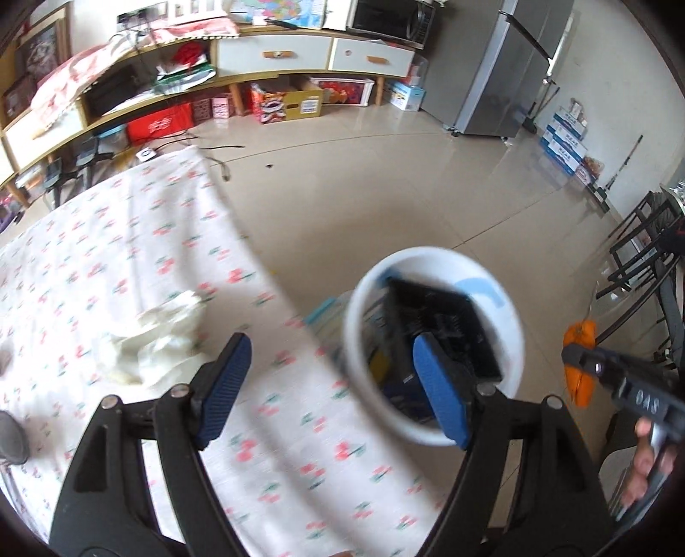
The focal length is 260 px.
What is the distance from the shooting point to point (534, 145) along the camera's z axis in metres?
1.767

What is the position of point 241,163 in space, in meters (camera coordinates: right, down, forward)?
(-0.291, -0.341, 0.767)

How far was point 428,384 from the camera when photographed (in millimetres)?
90

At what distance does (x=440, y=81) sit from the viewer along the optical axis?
1.088 metres

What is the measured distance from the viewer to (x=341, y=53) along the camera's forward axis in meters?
0.858

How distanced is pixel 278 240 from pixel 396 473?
0.557 meters

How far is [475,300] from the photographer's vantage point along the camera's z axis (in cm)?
27.1

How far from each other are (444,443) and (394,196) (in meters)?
0.740

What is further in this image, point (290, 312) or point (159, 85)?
point (159, 85)

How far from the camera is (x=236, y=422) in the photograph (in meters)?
0.138

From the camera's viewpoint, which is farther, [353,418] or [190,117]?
[190,117]

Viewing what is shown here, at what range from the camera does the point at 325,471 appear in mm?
132

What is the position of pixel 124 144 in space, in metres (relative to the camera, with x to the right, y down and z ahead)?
(-0.828, -0.499, 0.719)

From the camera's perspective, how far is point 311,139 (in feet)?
2.969

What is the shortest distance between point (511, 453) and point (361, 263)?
0.629m

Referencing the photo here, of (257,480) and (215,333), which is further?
(215,333)

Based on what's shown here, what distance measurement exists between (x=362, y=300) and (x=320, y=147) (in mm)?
815

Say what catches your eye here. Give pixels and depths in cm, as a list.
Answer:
- crumpled white tissue (159, 339): 11.7 cm
- cherry-print cloth (107, 266): 17.3 cm
